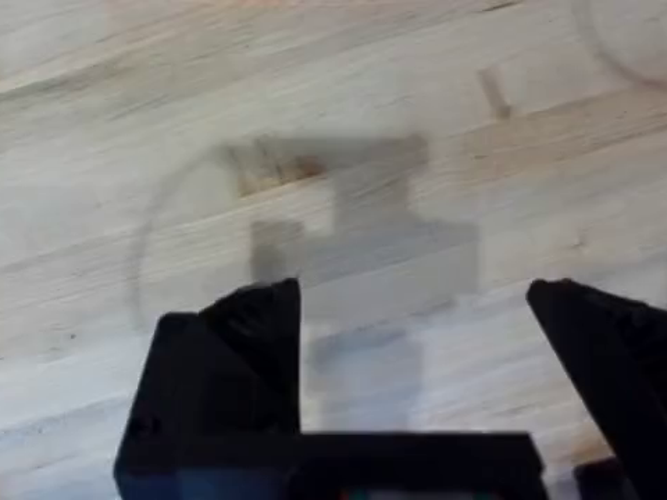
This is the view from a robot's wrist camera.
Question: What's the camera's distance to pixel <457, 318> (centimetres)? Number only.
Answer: 45.1

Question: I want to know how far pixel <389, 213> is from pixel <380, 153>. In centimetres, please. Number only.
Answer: 5.1

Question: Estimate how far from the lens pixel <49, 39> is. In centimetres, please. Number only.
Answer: 40.4

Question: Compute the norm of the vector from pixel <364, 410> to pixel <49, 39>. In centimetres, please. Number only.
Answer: 41.4

